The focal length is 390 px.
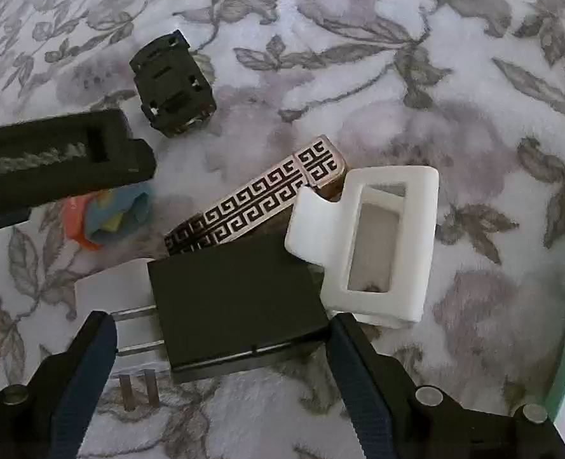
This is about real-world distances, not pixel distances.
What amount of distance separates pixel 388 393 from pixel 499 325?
7.3cm

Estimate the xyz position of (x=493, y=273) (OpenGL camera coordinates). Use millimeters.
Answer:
(81, -17, -132)

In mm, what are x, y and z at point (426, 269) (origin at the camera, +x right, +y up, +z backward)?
(44, -12, -113)

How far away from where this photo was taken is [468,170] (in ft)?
0.486

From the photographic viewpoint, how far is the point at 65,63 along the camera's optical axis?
260mm

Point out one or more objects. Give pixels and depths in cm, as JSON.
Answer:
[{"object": "car", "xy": [171, 83], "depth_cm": 17.4}, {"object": "white plastic clip", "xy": [372, 243], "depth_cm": 12.4}, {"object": "knife", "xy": [107, 221], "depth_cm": 16.8}, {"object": "black plug adapter", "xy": [236, 307], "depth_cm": 11.8}, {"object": "black-and-white patterned bar", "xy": [261, 188], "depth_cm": 15.3}]

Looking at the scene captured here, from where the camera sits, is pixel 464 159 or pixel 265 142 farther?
pixel 265 142

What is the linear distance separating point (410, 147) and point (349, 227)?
0.180ft

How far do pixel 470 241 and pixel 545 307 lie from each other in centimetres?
4.1

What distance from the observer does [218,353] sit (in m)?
0.109

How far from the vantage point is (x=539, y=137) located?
0.465ft

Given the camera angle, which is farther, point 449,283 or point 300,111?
point 300,111

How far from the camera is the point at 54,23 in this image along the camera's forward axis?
11.87 inches

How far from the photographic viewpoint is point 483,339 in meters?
0.126

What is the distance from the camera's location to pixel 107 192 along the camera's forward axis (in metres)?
0.171

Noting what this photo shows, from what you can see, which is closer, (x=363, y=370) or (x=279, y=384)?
(x=363, y=370)

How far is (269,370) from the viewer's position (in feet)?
0.466

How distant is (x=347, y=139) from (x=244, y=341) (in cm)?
10.0
